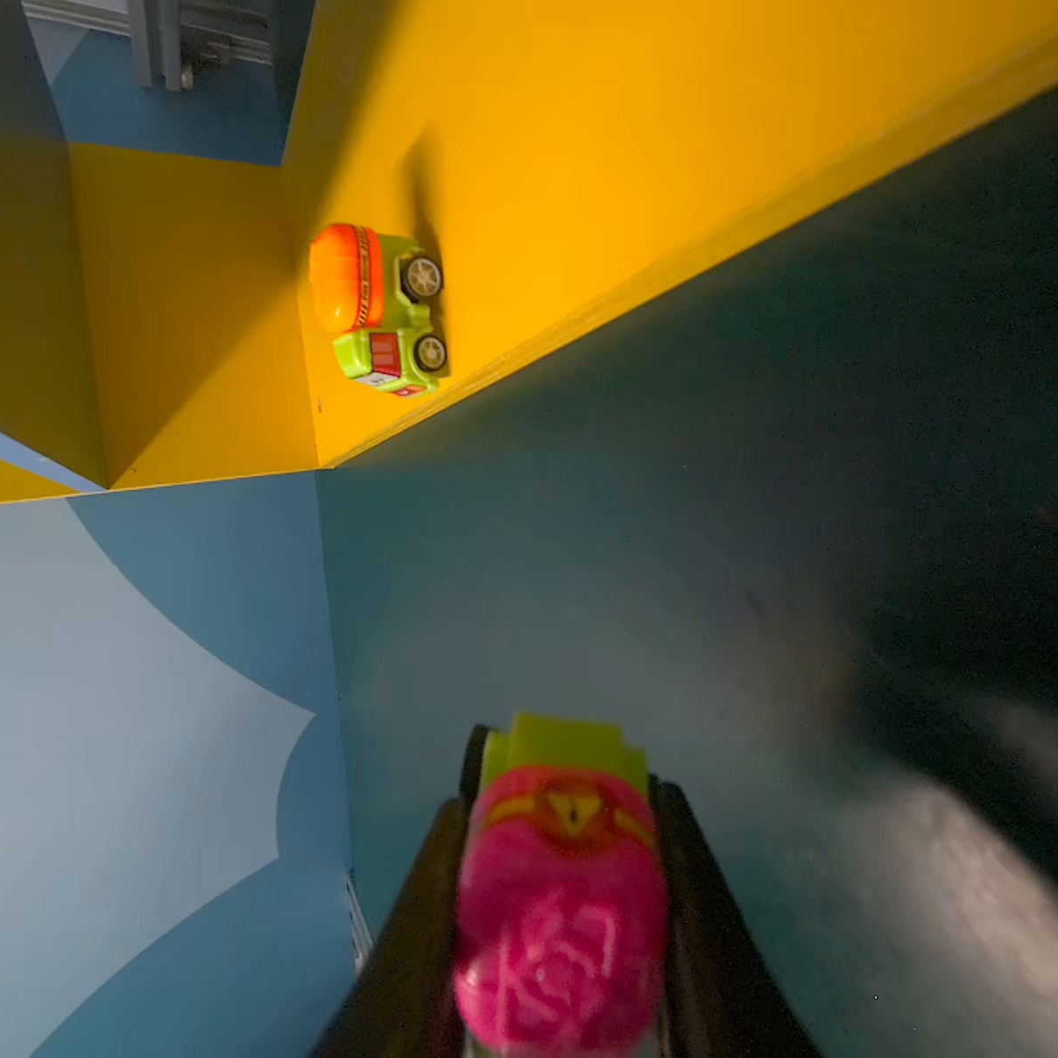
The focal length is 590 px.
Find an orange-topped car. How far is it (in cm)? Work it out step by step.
Location: (376, 277)
Endpoints: (317, 313), (428, 306)
Size in pixels = √((428 − 317)² + (313 − 306)²) = 111 px
Physical size ≈ 3.4 cm
Distance from the camera = focal length × physical size / size in pixels = 590 × 3.4 / 111 = 18.1 cm
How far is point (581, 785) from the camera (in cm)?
7.3
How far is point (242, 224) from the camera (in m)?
0.396
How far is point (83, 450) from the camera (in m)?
0.291
